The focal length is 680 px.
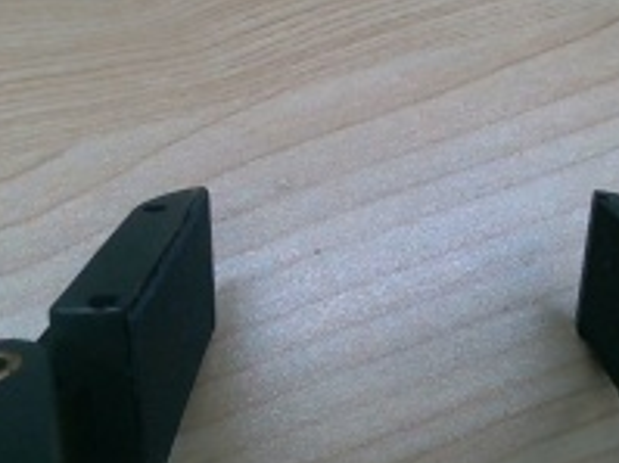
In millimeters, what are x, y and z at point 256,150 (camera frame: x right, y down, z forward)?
(-10, -15, 125)

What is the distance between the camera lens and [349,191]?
0.121 metres

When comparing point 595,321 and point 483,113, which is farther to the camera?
point 483,113

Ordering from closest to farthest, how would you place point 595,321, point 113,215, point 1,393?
point 1,393
point 595,321
point 113,215

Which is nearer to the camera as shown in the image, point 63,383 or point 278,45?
point 63,383

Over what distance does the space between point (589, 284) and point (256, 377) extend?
51 millimetres

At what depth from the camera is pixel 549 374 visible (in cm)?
10.5

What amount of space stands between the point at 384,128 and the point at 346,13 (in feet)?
0.099

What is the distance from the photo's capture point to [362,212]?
119 mm

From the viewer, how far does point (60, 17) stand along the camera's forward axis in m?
0.142

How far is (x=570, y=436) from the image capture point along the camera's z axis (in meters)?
0.101

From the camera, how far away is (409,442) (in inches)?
4.00

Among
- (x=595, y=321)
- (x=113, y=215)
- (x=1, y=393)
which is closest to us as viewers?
(x=1, y=393)

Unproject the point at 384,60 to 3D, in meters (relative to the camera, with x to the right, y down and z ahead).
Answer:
(0.015, -0.035, 0.135)

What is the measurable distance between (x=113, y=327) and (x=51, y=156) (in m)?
0.070

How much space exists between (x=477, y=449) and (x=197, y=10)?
0.333 ft

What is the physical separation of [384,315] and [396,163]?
0.029 metres

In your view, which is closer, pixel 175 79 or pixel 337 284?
pixel 337 284

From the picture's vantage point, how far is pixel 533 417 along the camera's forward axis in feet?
0.336

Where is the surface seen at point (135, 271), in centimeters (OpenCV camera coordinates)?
(-1.9, 0.4, 7.3)

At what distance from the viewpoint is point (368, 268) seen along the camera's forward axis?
114mm

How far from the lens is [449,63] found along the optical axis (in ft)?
0.438

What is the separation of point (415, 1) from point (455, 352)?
0.252 feet
